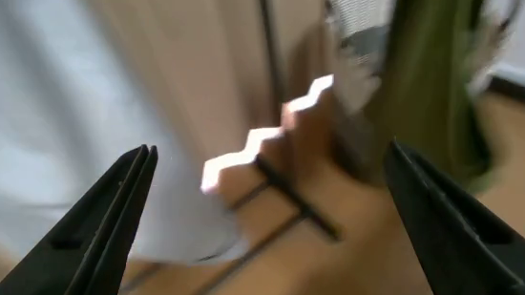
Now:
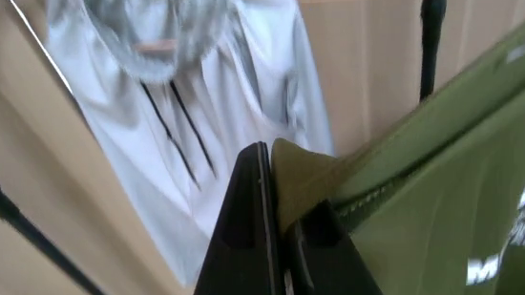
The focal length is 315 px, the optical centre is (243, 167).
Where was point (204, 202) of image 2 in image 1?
out of view
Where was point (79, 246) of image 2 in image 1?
out of view
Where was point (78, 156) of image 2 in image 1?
out of view
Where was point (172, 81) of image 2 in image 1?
out of view
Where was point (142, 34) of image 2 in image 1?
out of view
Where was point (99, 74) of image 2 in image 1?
out of view
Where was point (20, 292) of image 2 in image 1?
out of view
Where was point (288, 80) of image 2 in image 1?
out of view
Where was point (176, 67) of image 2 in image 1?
out of view
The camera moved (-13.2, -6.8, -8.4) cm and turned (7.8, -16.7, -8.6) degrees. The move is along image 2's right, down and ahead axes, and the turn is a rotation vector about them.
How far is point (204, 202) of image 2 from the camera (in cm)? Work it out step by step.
Match in image 1: out of view, so can't triangulate
Depth ≈ 58.7 cm
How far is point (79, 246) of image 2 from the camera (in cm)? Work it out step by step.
Match in image 1: out of view, so can't triangulate
Depth ≈ 81.4 cm
